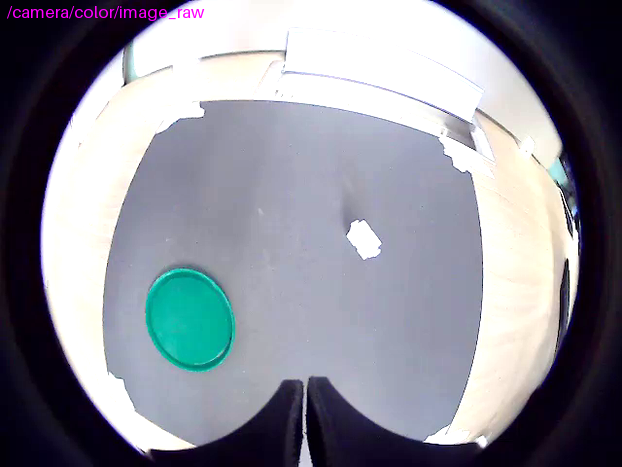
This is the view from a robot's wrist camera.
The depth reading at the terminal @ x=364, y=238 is 20.4 centimeters.
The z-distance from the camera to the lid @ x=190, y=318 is 19.0 centimeters.
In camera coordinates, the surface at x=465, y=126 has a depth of 32.4 centimeters.
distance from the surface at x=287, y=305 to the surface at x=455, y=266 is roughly 15.9 centimeters
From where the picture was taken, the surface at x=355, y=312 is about 20.8 centimeters away.
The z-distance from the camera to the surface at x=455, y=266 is 22.9 centimeters.
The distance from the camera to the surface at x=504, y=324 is 21.4 centimeters.
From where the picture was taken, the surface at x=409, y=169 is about 25.8 centimeters away.
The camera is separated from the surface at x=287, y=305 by 20.5 centimeters.
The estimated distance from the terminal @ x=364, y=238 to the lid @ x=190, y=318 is 15.1 centimeters.
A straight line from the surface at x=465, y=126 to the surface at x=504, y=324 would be 30.1 centimeters long.
